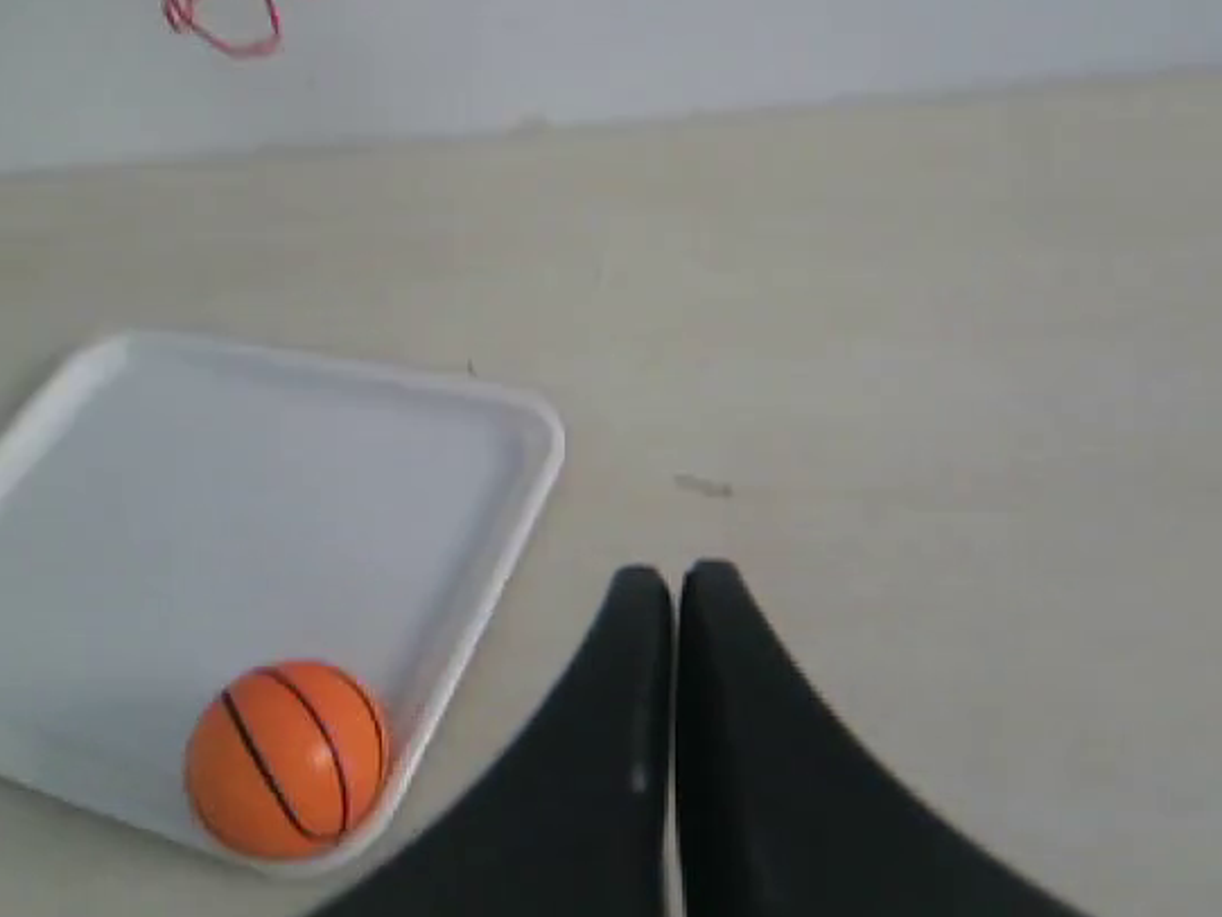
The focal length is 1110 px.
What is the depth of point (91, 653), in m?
0.427
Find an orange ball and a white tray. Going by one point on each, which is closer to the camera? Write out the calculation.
Orange ball: pixel (290, 760), depth: about 32.1 cm
White tray: pixel (166, 509), depth: about 46.9 cm
Comparison: 32.1 < 46.9
Closer to the camera: orange ball
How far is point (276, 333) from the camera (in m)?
0.532
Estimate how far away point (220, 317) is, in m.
0.548
